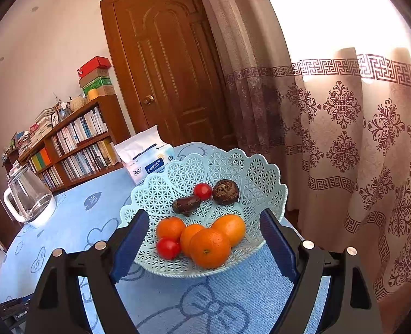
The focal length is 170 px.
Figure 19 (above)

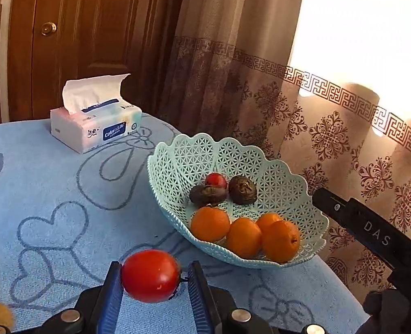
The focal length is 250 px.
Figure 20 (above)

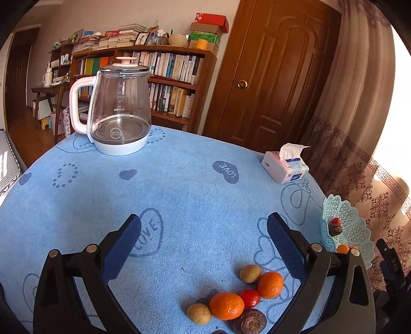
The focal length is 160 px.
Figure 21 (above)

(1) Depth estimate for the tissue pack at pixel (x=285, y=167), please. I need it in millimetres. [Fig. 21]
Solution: 356
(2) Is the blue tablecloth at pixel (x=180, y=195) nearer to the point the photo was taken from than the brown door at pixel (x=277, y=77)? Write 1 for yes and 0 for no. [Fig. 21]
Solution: 1
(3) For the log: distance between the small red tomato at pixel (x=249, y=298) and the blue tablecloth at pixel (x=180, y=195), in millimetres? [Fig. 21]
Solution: 192
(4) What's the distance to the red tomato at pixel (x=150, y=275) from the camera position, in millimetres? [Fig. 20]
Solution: 100
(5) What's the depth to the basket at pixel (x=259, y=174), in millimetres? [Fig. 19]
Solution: 225
